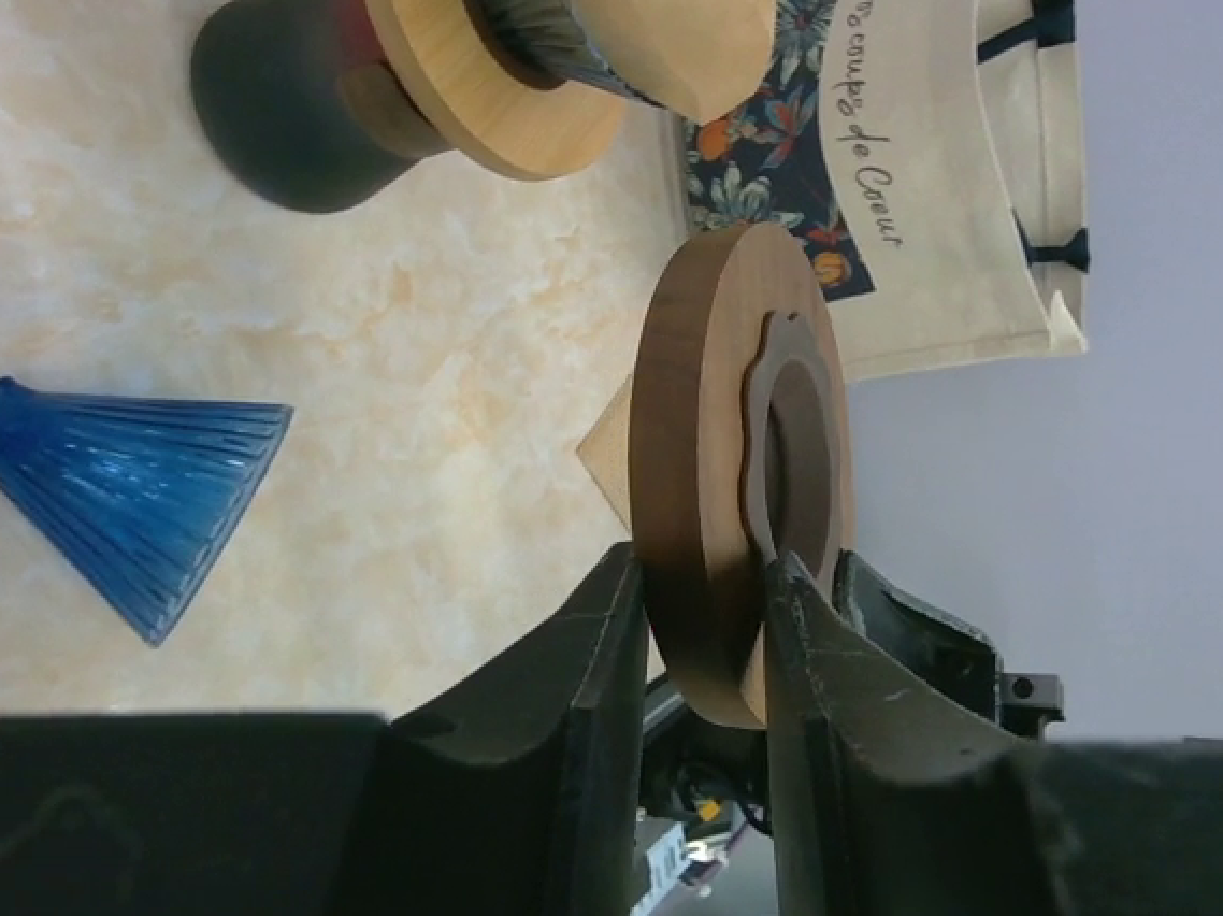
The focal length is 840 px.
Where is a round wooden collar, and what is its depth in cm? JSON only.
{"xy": [740, 278], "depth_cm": 14.7}
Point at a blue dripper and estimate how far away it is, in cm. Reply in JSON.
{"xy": [138, 487], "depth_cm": 27.5}
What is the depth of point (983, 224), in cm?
48.4
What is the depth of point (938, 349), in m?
0.556
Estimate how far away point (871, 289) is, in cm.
55.7
